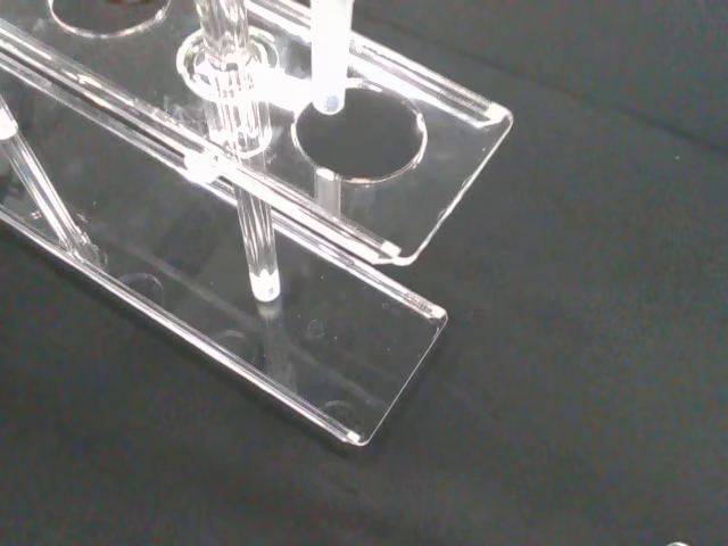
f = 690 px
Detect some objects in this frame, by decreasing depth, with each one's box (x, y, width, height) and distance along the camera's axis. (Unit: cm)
clear glass tube: [0, 97, 99, 168]; 44.8 cm
clear acrylic rack: [0, 0, 512, 446]; 40.9 cm
clear glass tube: [196, 0, 85, 301]; 24.2 cm

